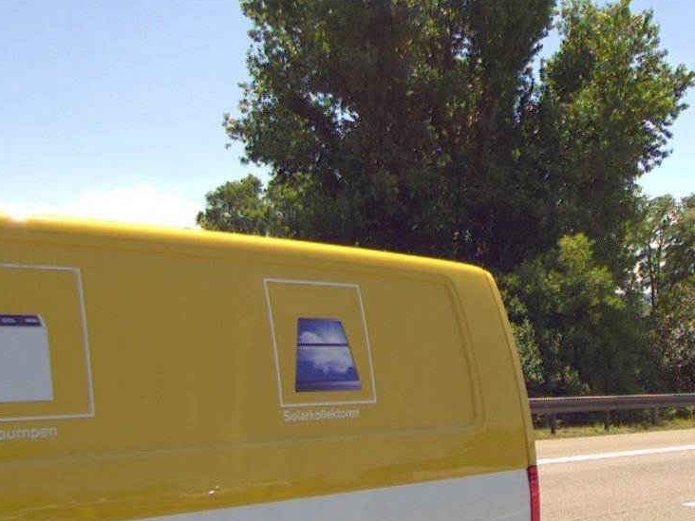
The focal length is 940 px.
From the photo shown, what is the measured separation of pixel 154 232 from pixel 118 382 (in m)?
0.48

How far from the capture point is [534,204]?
28.8 meters

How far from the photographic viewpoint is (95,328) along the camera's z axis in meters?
2.67

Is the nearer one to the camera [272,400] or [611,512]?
[272,400]

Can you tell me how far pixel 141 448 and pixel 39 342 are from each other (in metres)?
0.41

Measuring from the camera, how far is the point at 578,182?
1168 inches

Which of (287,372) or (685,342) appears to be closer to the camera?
(287,372)

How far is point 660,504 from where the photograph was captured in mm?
9648

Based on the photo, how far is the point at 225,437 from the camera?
9.25 feet

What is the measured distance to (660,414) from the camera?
23.1 m

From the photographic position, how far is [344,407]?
3.17m

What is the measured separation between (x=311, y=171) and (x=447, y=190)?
4.71 m

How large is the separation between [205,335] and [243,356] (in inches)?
5.9

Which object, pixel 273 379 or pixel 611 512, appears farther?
pixel 611 512

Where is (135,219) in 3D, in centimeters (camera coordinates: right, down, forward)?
(-64, -11, 290)

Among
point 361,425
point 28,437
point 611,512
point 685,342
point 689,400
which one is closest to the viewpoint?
point 28,437

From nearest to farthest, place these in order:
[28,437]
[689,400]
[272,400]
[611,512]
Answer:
[28,437] → [272,400] → [611,512] → [689,400]

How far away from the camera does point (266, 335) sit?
3025 mm

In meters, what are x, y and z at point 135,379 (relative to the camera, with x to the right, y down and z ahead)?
(-0.61, 0.33, 2.70)

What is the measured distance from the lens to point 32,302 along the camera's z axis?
257 centimetres

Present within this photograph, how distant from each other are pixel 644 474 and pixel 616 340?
1308 centimetres

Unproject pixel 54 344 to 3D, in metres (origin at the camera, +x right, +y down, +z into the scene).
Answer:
(-0.80, 0.22, 2.58)

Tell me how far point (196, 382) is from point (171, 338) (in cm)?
15
